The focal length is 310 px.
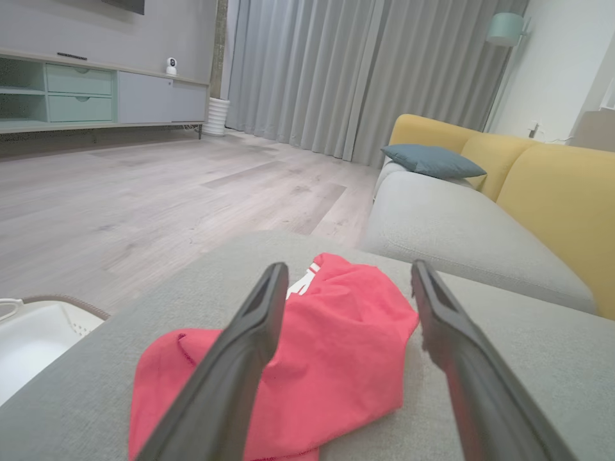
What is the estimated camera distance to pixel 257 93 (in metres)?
3.951

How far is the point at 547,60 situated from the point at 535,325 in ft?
8.740

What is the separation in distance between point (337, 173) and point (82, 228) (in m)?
2.168

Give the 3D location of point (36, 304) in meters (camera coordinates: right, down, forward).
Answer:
(-0.486, 0.134, 0.601)

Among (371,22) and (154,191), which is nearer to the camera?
(154,191)

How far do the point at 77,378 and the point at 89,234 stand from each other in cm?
106.5

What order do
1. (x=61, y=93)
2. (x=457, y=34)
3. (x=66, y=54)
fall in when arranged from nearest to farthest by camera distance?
(x=61, y=93) < (x=66, y=54) < (x=457, y=34)

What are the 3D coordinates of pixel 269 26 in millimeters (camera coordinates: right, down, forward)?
(-423, -2316, 3677)

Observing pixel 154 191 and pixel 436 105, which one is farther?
pixel 436 105

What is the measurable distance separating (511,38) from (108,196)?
11.334 feet

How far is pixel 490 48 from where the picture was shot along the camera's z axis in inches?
123.29

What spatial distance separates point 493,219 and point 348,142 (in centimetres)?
301.4

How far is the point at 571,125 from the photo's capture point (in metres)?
1.574

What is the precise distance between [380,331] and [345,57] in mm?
3905

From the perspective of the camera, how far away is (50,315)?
0.605 meters

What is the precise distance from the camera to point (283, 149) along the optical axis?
3560 millimetres

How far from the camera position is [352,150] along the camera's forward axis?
150.88 inches

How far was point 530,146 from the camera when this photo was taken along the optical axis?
4.819ft

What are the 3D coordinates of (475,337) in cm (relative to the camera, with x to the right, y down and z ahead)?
(3.8, 2.5, 6.6)

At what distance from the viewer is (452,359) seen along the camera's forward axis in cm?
6.8

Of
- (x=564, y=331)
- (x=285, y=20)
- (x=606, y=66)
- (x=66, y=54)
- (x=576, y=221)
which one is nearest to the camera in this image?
(x=564, y=331)

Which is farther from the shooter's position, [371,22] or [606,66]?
[371,22]

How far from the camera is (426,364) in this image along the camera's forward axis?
11.44 inches
